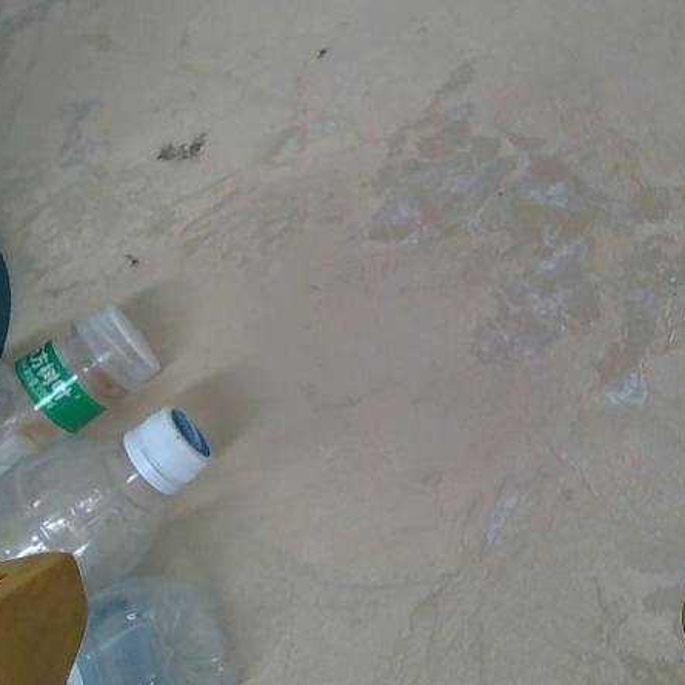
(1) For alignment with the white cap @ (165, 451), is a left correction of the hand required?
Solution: yes
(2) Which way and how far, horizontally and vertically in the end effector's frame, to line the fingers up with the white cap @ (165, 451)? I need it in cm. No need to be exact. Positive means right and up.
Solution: -8, -6
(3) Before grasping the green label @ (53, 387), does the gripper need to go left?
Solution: yes
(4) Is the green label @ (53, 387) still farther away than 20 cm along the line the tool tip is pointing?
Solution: no
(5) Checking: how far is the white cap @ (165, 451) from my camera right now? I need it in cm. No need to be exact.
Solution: 23
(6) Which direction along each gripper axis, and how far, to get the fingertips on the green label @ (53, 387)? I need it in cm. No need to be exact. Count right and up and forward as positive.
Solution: -14, -5, 16
